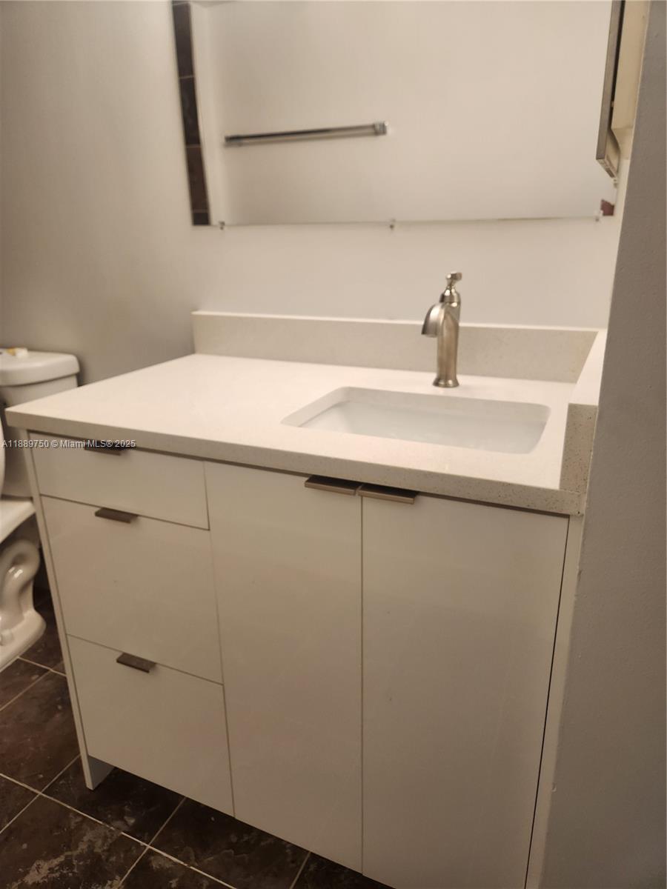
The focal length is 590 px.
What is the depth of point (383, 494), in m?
0.780
